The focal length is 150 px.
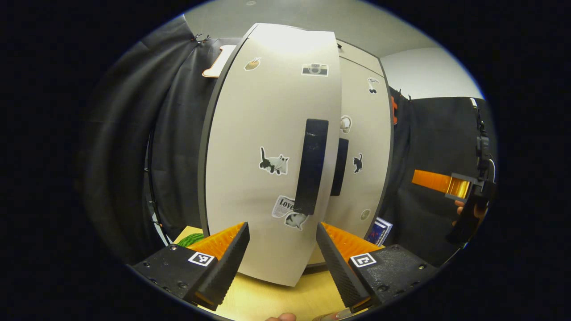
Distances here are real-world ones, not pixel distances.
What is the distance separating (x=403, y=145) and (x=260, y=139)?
3.291ft

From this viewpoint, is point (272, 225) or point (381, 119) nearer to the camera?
point (272, 225)

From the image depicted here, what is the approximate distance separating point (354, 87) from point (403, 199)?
3.215ft

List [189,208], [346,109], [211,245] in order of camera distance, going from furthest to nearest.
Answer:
1. [189,208]
2. [346,109]
3. [211,245]

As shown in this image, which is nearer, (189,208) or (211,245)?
(211,245)

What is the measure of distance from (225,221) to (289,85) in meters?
0.339

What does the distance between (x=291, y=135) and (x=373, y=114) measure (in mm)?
246

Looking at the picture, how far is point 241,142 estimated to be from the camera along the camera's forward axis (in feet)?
0.827

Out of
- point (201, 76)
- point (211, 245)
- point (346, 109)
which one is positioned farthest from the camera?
point (201, 76)

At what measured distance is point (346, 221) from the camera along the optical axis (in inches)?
12.98

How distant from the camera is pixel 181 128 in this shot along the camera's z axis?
543 millimetres

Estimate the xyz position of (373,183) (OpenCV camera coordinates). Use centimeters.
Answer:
(23.9, 6.3, 32.8)

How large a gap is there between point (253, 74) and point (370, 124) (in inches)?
11.95

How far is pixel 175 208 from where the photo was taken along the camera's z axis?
1.862 ft

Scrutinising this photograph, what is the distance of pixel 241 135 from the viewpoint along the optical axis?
251 millimetres

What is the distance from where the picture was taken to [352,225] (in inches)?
13.28

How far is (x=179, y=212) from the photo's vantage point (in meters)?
0.587

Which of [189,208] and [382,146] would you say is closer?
[382,146]

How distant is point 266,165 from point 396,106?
110.3 centimetres

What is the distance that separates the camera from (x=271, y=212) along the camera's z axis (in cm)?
24.6

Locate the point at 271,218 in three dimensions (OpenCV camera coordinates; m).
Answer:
(-0.024, 0.116, 0.246)

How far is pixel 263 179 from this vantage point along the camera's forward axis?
24.9 cm

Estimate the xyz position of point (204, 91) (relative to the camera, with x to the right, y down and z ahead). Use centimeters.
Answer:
(-39.4, -40.1, 54.3)
